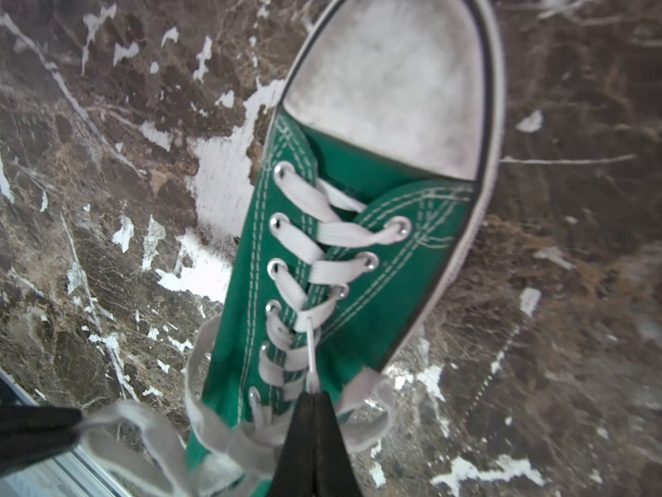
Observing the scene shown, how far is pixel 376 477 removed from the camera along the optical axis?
0.162 metres

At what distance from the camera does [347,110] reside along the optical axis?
0.092 metres

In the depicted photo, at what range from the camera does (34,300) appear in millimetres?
219

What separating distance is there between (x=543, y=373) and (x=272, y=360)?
0.394 ft

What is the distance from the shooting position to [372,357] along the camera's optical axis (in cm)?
12.0

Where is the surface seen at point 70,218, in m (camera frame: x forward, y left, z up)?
(0.191, 0.191, 0.020)

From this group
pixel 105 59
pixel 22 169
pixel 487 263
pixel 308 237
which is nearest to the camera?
pixel 308 237

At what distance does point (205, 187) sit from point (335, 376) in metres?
0.120

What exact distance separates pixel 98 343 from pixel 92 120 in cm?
15.5

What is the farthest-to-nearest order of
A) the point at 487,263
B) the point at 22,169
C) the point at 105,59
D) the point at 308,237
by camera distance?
1. the point at 22,169
2. the point at 105,59
3. the point at 487,263
4. the point at 308,237

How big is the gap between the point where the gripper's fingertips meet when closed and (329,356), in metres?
0.032

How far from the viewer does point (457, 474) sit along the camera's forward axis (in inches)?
5.86

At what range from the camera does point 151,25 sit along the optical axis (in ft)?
0.488

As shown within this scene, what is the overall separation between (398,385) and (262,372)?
0.077 meters

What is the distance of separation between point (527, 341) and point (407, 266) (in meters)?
0.070

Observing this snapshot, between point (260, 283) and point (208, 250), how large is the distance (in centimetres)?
6.7

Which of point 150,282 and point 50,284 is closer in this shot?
point 150,282

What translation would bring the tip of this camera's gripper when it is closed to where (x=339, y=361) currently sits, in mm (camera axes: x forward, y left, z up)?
(30, -11, 4)

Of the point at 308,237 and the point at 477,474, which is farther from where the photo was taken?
the point at 477,474

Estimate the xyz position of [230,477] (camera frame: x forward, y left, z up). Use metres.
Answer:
(0.094, 0.035, -0.074)

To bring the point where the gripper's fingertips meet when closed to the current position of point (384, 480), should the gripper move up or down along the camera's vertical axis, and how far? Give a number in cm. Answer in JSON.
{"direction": "down", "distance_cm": 7.3}

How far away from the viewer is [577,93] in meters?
0.110

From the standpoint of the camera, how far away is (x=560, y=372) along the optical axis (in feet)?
0.421

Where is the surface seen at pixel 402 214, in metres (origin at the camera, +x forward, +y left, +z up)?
(0.098, -0.024, 0.011)

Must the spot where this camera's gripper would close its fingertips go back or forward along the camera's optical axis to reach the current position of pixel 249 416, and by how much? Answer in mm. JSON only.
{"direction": "forward", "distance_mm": 25}

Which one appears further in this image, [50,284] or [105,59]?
[50,284]

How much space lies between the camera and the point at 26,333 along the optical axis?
23.0 cm
